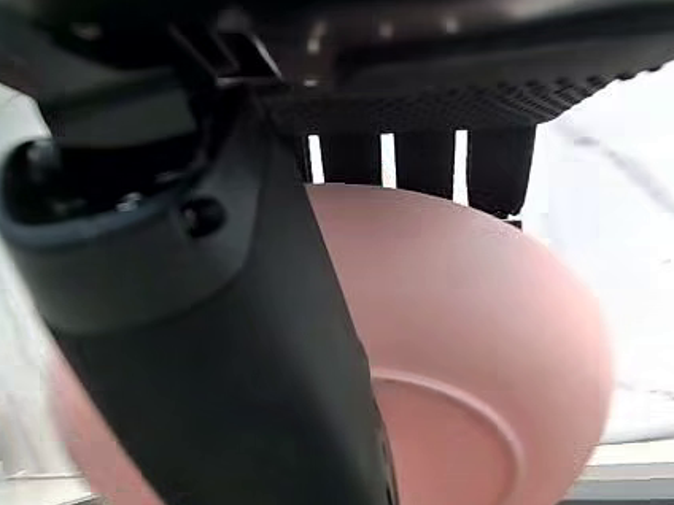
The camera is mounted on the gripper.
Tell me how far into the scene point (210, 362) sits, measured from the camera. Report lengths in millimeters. Approx. 54 millimetres.
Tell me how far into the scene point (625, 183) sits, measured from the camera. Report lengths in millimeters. Approx. 410 millimetres.
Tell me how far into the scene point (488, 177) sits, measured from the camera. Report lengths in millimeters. Approx. 122 millimetres.
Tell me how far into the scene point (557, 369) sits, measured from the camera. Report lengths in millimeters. Approx. 88 millimetres.
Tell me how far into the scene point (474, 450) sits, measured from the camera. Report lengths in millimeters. Approx. 97 millimetres.
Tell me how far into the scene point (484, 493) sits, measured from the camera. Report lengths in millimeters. Approx. 107 millimetres.
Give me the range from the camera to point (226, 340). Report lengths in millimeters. Approx. 54 millimetres.
